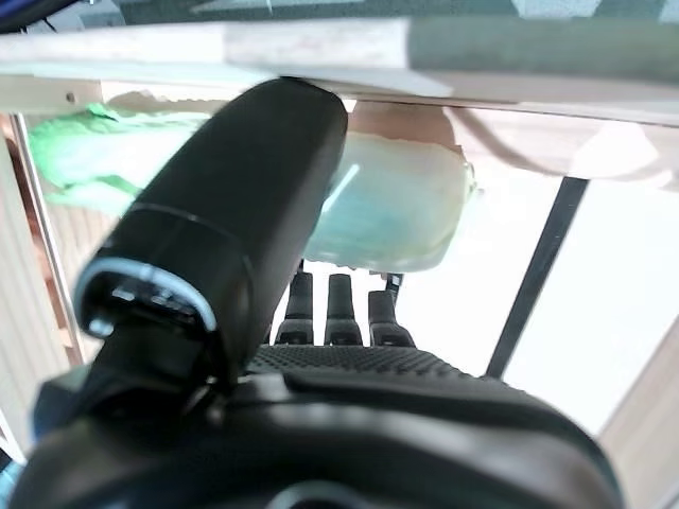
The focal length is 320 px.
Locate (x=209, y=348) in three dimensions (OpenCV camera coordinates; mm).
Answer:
(-18, 16, 56)

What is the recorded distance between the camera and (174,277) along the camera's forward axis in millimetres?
50

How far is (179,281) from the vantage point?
50 mm

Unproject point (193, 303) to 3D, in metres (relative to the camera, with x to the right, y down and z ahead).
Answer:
(-0.019, 0.008, 0.052)

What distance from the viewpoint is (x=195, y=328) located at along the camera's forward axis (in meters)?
0.054

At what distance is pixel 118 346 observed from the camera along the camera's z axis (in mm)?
53

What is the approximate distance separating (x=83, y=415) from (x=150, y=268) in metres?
0.024

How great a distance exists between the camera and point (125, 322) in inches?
2.20

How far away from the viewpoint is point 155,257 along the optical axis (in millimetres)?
51

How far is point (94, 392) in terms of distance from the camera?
49 millimetres

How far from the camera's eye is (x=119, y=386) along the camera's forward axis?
0.049m

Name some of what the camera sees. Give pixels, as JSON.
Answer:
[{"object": "cabbage", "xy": [404, 208]}]
